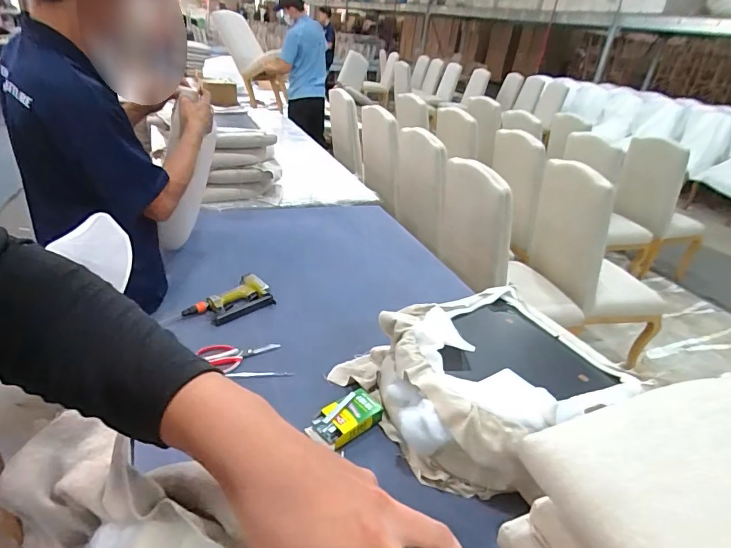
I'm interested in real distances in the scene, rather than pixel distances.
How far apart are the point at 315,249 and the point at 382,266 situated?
0.266 m

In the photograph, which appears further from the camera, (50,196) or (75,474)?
(50,196)

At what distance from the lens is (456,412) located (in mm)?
805

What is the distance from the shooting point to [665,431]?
0.528 meters

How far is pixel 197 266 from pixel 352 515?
1407mm

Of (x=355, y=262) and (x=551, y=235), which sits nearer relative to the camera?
(x=355, y=262)

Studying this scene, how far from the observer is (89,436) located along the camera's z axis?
43.6 cm

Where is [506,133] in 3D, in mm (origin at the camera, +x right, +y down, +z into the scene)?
(788, -785, 2461)

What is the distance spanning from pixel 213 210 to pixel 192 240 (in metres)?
0.283

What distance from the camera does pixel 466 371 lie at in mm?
897

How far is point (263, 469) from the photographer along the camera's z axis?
0.255m

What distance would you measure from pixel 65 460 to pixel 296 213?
1517 mm

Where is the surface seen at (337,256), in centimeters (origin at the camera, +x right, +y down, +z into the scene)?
(-10.8, -6.5, 167.8)

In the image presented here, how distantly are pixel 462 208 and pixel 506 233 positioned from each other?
0.304 metres

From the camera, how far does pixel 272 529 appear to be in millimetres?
245

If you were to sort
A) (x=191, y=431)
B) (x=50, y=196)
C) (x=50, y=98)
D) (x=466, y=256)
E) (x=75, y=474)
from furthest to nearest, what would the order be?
(x=466, y=256) → (x=50, y=196) → (x=50, y=98) → (x=75, y=474) → (x=191, y=431)

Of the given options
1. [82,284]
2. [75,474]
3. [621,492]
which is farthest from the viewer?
[621,492]

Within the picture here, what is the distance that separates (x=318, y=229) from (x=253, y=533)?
1.558 m

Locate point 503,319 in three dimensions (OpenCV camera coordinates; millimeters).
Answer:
(348, 114, 1113)

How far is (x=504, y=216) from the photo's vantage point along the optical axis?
1.621 meters

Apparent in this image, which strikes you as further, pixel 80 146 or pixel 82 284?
pixel 80 146

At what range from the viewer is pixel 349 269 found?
1640 mm

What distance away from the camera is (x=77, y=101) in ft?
2.775
